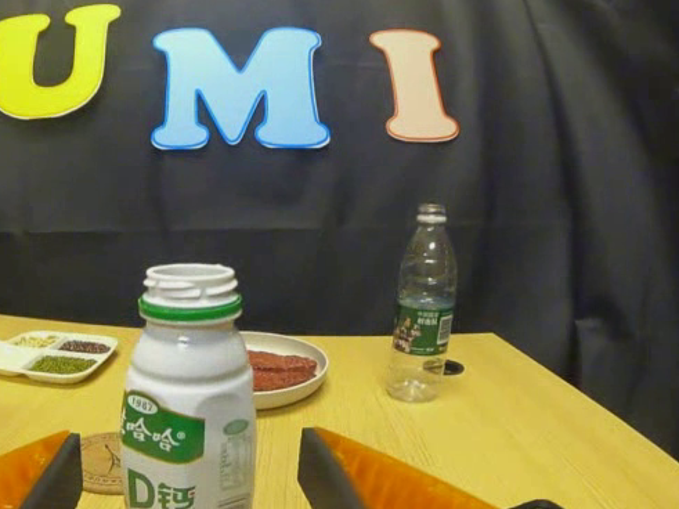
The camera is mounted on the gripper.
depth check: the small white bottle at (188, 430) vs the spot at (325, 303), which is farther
My answer is the spot at (325, 303).
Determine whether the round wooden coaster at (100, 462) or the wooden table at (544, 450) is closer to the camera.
Going with the round wooden coaster.
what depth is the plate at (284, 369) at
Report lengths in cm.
Estimated at 50.6 cm.
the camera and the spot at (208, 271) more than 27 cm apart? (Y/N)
N.
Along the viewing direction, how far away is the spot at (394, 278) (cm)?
89.9 cm, roughly.
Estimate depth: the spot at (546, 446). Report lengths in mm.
Depth: 354 mm.
